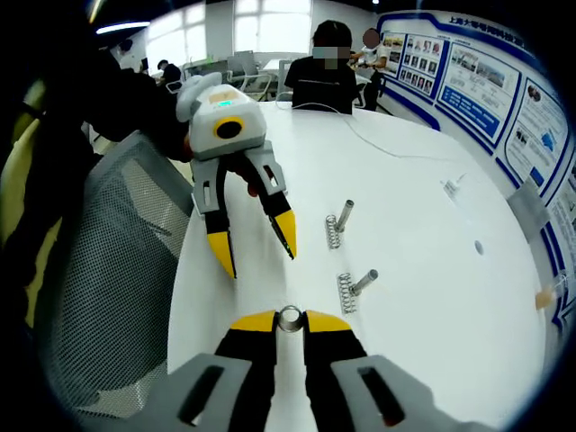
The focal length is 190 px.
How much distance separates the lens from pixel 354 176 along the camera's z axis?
0.36 m

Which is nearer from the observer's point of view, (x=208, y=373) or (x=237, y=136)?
(x=208, y=373)

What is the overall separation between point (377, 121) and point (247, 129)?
0.66 meters

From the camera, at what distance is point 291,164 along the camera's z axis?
1.241 feet

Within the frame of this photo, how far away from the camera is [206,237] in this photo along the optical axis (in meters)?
0.26

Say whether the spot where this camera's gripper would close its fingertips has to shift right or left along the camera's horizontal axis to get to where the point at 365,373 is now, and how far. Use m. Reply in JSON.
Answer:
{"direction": "right", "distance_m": 0.021}

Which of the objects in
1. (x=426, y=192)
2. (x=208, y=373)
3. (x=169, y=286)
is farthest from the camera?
(x=426, y=192)

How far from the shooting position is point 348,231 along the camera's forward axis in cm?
28.1

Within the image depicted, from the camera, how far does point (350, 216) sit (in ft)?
0.98

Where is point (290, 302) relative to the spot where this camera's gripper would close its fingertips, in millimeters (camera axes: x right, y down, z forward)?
(-5, 35, 88)

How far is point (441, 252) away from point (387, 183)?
184mm

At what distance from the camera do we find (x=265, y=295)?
217mm

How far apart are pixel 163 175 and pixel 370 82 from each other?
2199 mm

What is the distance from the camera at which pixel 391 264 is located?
0.818 ft

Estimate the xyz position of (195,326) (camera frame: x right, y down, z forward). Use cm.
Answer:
(-11.5, 12.6, 18.4)

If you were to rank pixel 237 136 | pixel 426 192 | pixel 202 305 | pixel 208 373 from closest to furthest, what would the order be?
pixel 208 373, pixel 237 136, pixel 202 305, pixel 426 192

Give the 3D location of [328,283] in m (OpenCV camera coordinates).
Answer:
(0.047, 0.078, 0.231)

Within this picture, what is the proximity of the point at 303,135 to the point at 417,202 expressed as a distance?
0.32 m

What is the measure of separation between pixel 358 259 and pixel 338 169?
204mm

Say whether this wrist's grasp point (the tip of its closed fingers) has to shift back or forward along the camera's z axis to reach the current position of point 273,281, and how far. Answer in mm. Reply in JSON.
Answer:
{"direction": "forward", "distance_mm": 104}

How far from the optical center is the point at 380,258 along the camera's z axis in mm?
254

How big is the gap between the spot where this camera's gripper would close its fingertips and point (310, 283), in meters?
0.11

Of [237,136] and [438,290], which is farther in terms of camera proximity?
[438,290]

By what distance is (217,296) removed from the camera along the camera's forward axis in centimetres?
21.1

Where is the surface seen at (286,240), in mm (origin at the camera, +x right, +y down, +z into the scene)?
(-4, 18, 186)

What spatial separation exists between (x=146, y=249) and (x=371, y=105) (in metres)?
2.53

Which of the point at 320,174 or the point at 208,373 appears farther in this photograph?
the point at 320,174
